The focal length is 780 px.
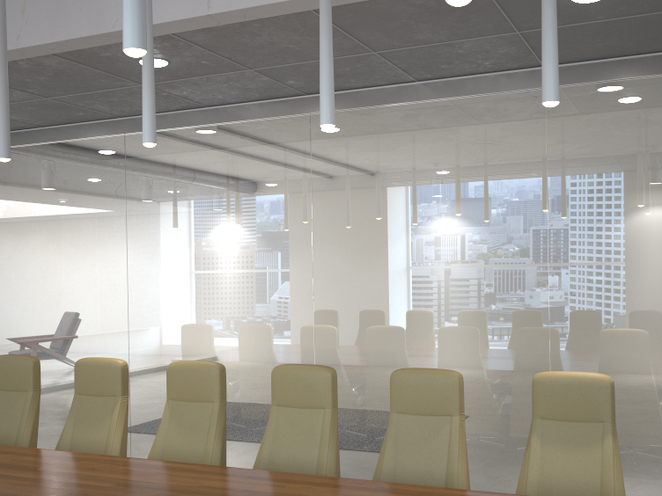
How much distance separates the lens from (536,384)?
423cm

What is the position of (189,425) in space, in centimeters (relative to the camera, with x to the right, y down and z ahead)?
(-92, 115, 506)

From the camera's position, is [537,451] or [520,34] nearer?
[537,451]

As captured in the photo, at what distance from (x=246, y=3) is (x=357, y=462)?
3.83m

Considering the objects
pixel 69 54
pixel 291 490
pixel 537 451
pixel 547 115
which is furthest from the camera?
pixel 547 115

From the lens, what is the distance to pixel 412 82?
20.8 ft

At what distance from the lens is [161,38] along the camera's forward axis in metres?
5.12

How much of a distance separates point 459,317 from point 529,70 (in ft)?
6.47

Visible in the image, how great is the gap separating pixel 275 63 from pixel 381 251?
1750 millimetres

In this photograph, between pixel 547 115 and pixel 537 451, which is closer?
pixel 537 451

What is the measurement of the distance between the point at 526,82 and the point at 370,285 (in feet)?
6.68

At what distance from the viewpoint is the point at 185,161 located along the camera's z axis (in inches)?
288

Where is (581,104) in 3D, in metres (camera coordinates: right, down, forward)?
(1.87, -1.07, 5.80)

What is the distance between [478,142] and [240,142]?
218cm

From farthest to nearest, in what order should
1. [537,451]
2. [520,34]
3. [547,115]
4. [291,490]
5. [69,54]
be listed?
1. [547,115]
2. [69,54]
3. [520,34]
4. [537,451]
5. [291,490]

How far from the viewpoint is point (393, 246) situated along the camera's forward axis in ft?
21.1

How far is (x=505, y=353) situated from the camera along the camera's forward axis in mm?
5996

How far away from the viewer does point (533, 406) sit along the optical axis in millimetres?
4230

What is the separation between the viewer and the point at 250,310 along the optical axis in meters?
6.99

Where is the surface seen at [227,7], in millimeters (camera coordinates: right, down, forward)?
(-595, -1387, 4582)

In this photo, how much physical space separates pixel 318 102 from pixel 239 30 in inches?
71.2

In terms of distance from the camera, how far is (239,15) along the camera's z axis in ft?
15.3
